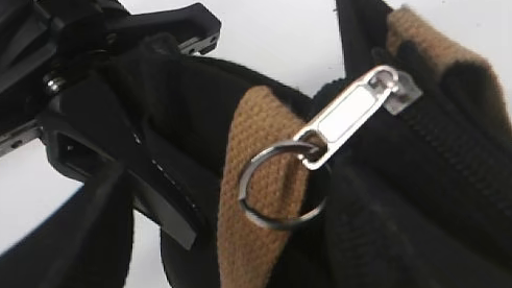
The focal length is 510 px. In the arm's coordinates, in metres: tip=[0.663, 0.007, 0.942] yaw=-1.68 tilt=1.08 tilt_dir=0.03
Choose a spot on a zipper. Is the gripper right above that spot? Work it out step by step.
Zipper: at (485, 165)
Going straight down, the gripper lands at: (248, 231)
Offset right in the image ≈ 0.055 m
Offset up in the image ≈ -0.002 m
Image right, in the arm's axes = (cos(yaw), sin(yaw)) = (cos(-1.68), sin(-1.68)) = (-0.109, -0.994)
Image up, in the arm's axes = (-sin(yaw), cos(yaw)) = (0.994, -0.109)
Move = offset right × image right + offset up × image up = 0.055 × (-0.109, -0.994) + (-0.002) × (0.994, -0.109) = (-0.008, -0.054) m
New position = tip + move = (0.663, 0.007) + (-0.008, -0.054) = (0.655, -0.047) m
Length of the move = √((-0.008)² + (-0.054)²) = 0.055 m
Lined up (within 0.02 m)? 0.055 ≥ 0.02, so no
